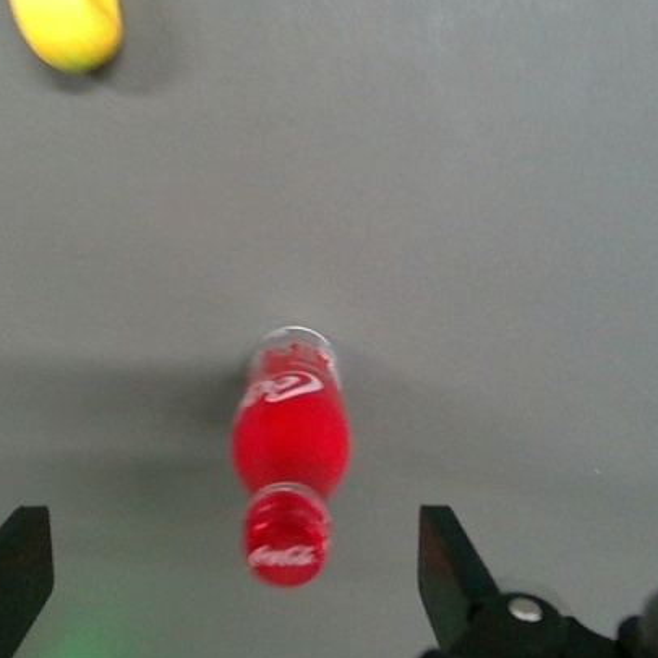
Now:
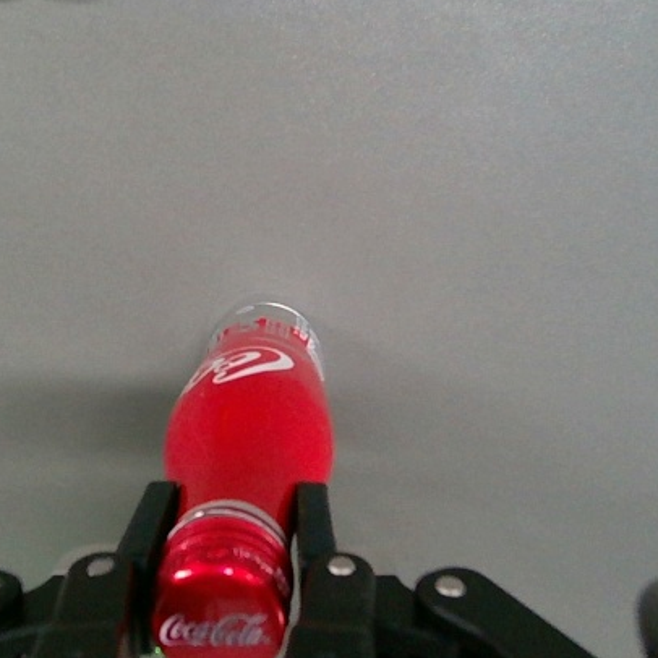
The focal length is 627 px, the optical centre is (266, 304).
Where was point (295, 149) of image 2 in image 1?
[310, 209]
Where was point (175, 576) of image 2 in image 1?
[257, 527]
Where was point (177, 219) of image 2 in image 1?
[217, 262]
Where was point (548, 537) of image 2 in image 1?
[508, 508]
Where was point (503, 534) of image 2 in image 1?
[472, 506]
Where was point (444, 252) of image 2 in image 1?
[426, 287]
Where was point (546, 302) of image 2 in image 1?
[506, 325]
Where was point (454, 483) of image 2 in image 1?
[434, 467]
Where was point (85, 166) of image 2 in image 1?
[144, 221]
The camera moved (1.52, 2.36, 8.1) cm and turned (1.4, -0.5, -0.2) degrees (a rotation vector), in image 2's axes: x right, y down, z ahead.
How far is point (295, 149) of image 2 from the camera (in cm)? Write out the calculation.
In image 1: (310, 209)
Lens distortion: small
With the camera's turn undone = (310, 209) rotated by (-1.4, 0.5, 0.2) degrees = (316, 225)
Disparity in y = 225 − 149 = 76 px
Pixels from centre = 225 − 304 = -79 px
Depth = (focal length × move down − pixels from centre × move ahead) ÷ disparity = (627 × 2.36 − (-79) × 8.1) ÷ 76 = (1479.72 − (-639.9)) ÷ 76 = 2119.62 ÷ 76 = 27.9 cm
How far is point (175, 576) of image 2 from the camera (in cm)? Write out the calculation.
In image 1: (257, 527)
Lens distortion: small
With the camera's turn undone = (257, 527) rotated by (-1.4, 0.5, 0.2) degrees = (262, 544)
Disparity in x = 262 − 175 = 87 px
Pixels from centre = 262 − 266 = -4 px
Depth = (focal length × move right − pixels from centre × move ahead) ÷ disparity = (627 × 1.52 − (-4) × 8.1) ÷ 87 = (953.04 − (-32.4)) ÷ 87 = 985.44 ÷ 87 = 11.3 cm
